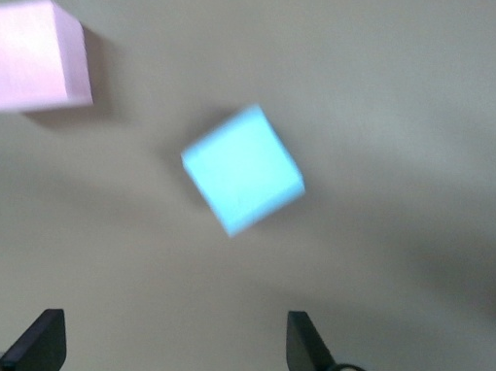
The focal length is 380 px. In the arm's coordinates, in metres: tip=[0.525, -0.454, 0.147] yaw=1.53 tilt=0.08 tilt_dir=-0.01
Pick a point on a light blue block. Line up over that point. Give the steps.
Light blue block: pixel (240, 166)
Going straight down, the gripper lands at: (186, 233)
Error right in the image ≈ 0.037 m
Error up in the image ≈ 0.064 m
Image right, in the arm's axes = (cos(yaw), sin(yaw)) = (cos(1.53), sin(1.53)) = (0.041, 0.999)
Image up, in the arm's axes = (-sin(yaw), cos(yaw)) = (-0.999, 0.041)
Move = error right × image right + error up × image up = 0.037 × (0.041, 0.999) + 0.064 × (-0.999, 0.041) = (-0.062, 0.040) m
New position = tip + move = (0.525, -0.454) + (-0.062, 0.040) = (0.463, -0.414) m
Distance to move = √((-0.062)² + 0.040²) = 0.074 m
Lined up before moving (within 0.02 m)? 0.074 ≥ 0.02, so no
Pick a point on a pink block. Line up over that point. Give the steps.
Pink block: pixel (22, 50)
Going straight down, the gripper lands at: (186, 233)
Error right in the image ≈ -0.096 m
Error up in the image ≈ 0.137 m
Image right, in the arm's axes = (cos(yaw), sin(yaw)) = (cos(1.53), sin(1.53)) = (0.041, 0.999)
Image up, in the arm's axes = (-sin(yaw), cos(yaw)) = (-0.999, 0.041)
Move = error right × image right + error up × image up = -0.096 × (0.041, 0.999) + 0.137 × (-0.999, 0.041) = (-0.141, -0.090) m
New position = tip + move = (0.525, -0.454) + (-0.141, -0.090) = (0.384, -0.544) m
Distance to move = √((-0.141)² + (-0.090)²) = 0.167 m
Lined up before moving (within 0.02 m)? 0.167 ≥ 0.02, so no
